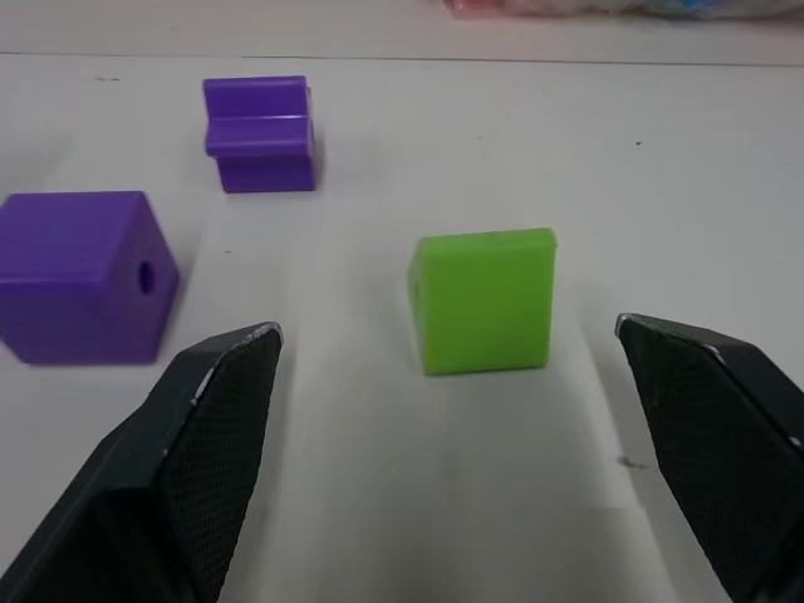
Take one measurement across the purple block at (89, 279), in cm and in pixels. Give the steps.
Physical size ~ 3.8 cm
Edge pixels: (89, 192), (89, 363)
Size in the image = 363 - 192 = 171 px
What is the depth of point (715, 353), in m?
0.071
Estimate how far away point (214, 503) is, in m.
0.068
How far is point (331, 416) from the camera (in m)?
0.108
